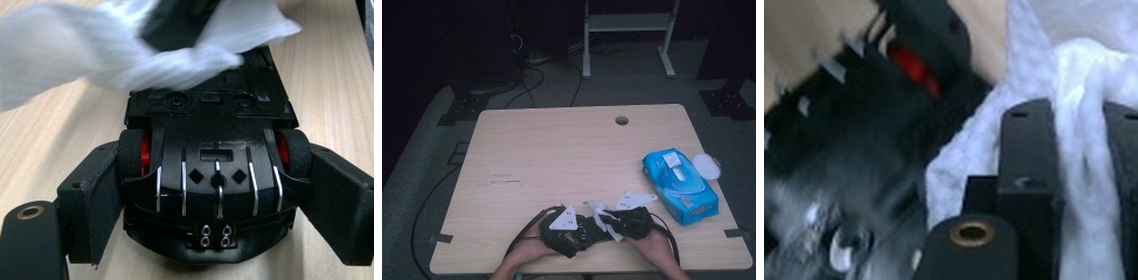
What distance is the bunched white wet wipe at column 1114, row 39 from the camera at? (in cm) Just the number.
10.0
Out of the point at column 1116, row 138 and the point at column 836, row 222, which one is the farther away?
point at column 836, row 222
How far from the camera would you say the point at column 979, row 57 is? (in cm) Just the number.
18.0
